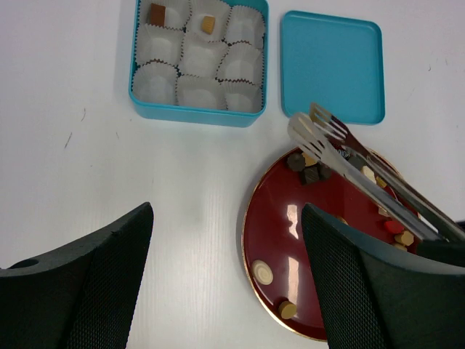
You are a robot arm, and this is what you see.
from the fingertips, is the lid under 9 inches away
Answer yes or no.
No.
